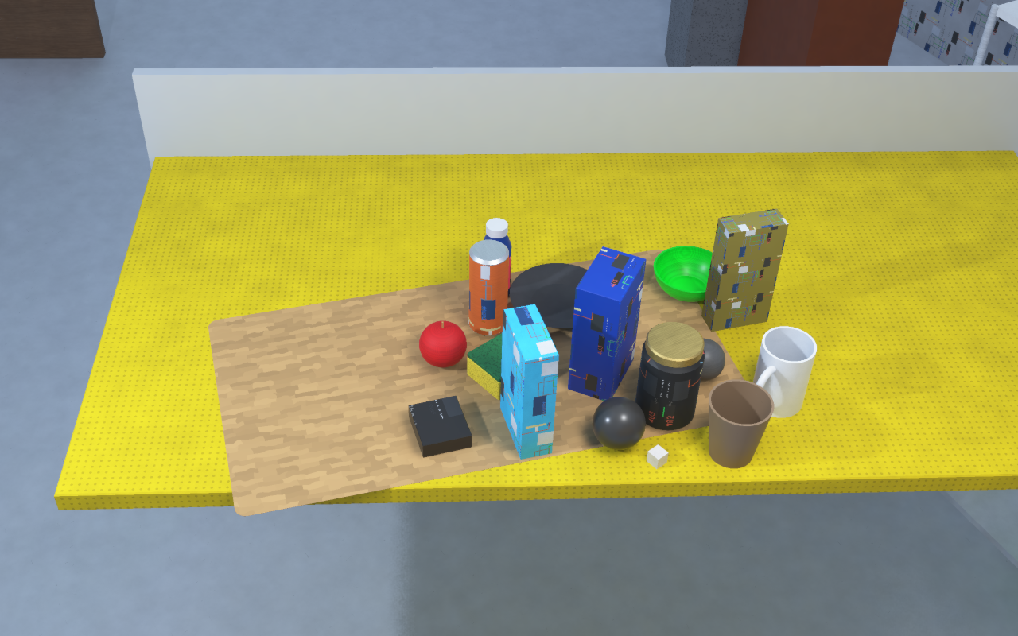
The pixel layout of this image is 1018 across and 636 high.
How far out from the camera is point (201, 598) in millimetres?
2352

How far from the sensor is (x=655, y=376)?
150.1cm

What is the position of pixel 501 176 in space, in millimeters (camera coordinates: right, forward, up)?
(-12, 1975, 229)

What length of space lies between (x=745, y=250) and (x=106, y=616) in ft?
4.736

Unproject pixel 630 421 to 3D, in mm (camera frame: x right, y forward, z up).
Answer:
(149, 1491, -127)

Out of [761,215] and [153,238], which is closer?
[761,215]

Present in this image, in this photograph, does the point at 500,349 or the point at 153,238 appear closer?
the point at 500,349

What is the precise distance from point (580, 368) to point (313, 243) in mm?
495

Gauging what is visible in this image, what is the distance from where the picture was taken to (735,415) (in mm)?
1534

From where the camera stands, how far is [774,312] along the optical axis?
1741 millimetres

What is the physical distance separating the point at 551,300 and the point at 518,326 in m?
0.298

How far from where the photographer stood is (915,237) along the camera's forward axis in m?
1.881

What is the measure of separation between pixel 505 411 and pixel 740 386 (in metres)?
0.297

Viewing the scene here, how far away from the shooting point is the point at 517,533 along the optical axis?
2.488 m

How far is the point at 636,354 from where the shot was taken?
1667 mm

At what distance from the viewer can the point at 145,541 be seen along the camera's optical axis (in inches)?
96.44
